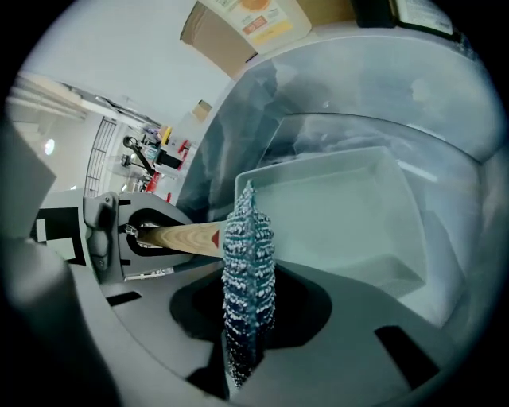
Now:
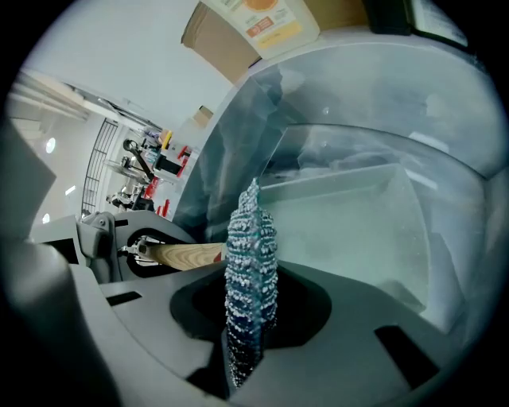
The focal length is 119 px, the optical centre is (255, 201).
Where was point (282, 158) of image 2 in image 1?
[279, 146]
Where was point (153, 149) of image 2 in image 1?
[153, 145]
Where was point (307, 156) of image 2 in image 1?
[302, 142]
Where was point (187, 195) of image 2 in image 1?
[189, 180]
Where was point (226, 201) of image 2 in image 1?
[226, 186]
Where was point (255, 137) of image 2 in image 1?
[253, 126]
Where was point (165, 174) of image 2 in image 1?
[165, 169]
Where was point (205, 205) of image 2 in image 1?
[207, 189]
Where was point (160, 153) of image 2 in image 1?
[160, 148]
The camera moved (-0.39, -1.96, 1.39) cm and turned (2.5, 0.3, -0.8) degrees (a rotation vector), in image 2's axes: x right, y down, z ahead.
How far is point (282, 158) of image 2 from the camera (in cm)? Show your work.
In image 1: (279, 146)
Lens distortion: small
Corrected for the turn = (279, 146) rotated by (-2.5, -0.3, 0.8) degrees = (279, 153)
Parallax in y = 153 - 158 = -5 px, too small to triangulate
Depth by eye: about 22.6 cm
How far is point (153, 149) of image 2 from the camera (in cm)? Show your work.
In image 1: (153, 145)
Lens distortion: too large to triangulate
Depth by eye: about 335.2 cm
